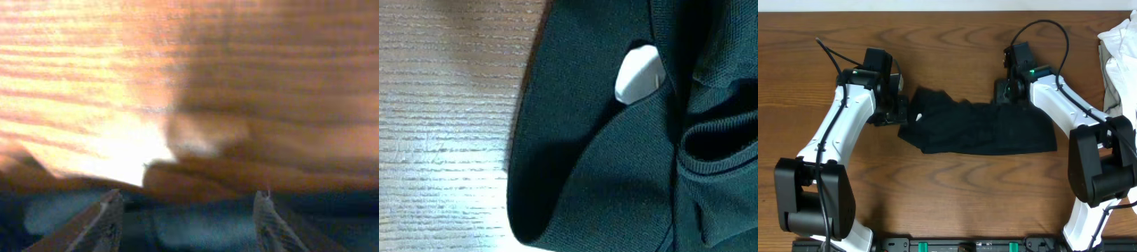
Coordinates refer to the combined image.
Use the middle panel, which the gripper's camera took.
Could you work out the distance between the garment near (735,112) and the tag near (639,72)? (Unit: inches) 1.8 inches
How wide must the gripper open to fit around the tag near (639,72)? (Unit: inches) 0.9 inches
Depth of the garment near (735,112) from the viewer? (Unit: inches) 6.0 inches
